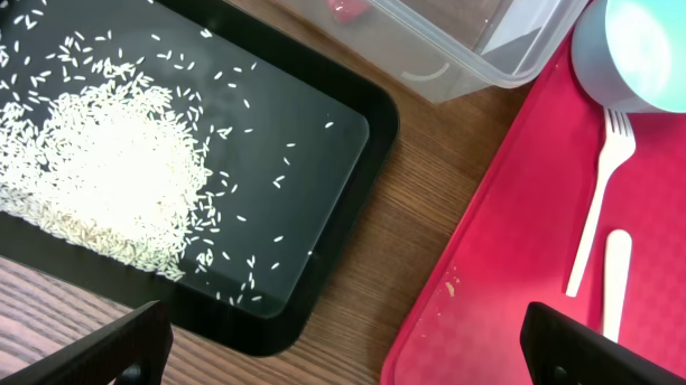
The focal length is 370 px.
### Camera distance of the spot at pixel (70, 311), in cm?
24.4 cm

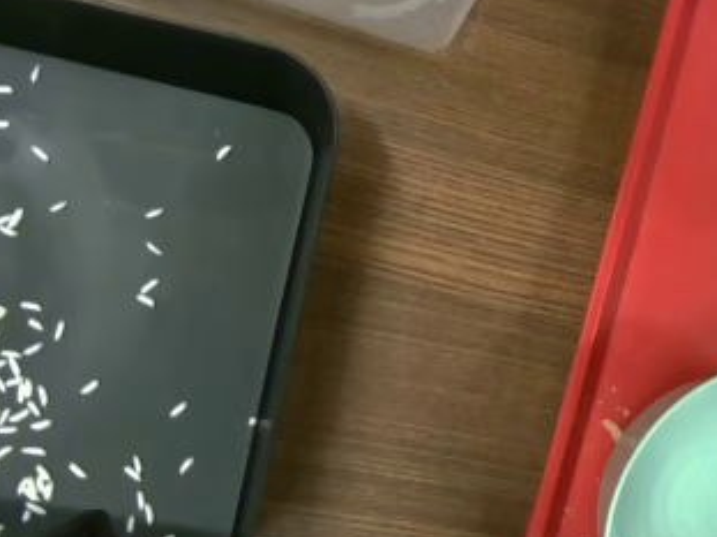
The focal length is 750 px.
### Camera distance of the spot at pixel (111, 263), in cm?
27.2 cm

